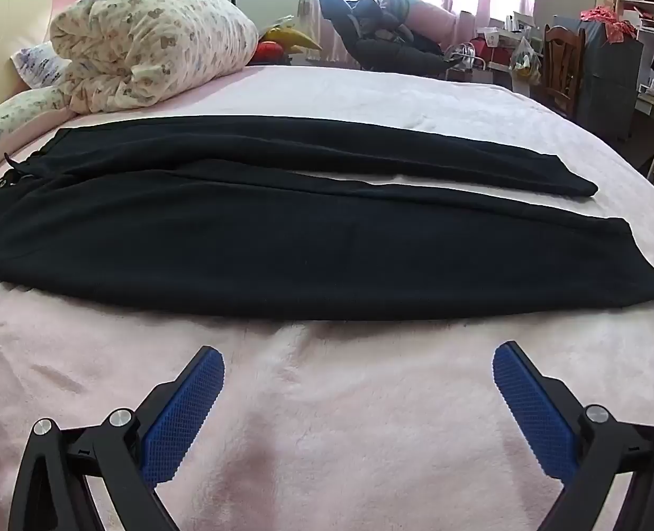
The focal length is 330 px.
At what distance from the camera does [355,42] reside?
1.340 m

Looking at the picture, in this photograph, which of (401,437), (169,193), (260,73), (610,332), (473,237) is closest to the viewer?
(401,437)

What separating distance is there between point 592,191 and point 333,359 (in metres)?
0.422

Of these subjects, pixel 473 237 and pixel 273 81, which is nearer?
pixel 473 237

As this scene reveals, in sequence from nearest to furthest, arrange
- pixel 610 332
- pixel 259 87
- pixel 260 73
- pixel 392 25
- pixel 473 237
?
1. pixel 610 332
2. pixel 473 237
3. pixel 259 87
4. pixel 260 73
5. pixel 392 25

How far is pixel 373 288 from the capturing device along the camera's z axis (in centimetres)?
18.9

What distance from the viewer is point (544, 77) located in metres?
1.397

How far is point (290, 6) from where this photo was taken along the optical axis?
1763mm

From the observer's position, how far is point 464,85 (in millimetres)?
956

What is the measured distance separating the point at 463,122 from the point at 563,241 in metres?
0.420

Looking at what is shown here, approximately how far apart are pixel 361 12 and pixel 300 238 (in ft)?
5.086

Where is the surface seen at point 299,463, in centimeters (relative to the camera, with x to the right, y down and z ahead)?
(-1.3, 8.0, 11.5)

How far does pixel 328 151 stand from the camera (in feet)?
1.079

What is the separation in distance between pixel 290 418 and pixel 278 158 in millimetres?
270

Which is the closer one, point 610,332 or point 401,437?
point 401,437

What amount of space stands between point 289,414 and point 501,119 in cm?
77.1

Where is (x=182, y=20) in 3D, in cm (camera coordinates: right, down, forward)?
(-36.4, -57.0, 55.6)

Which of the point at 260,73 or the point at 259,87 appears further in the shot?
the point at 260,73

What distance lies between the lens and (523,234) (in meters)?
0.244

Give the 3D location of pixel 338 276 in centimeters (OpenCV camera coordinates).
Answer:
(0.7, 0.7, 20.0)

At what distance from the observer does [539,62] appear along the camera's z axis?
4.545 ft

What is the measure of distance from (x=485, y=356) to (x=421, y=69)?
5.276ft

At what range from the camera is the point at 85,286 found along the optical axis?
0.580 feet
